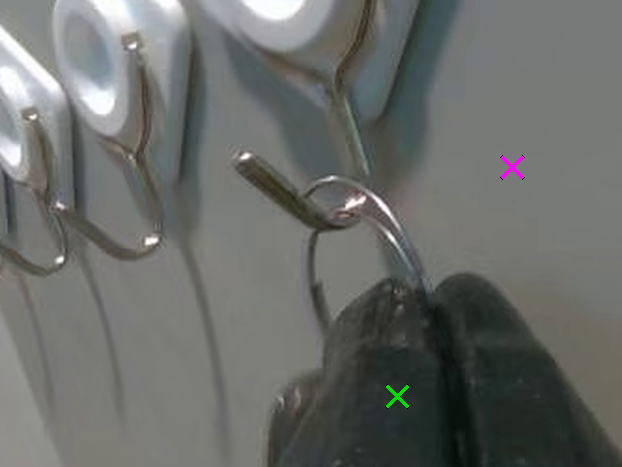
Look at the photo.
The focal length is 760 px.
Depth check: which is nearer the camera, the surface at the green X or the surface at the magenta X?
The surface at the green X

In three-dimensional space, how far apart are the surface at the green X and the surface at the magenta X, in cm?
~4.9 cm

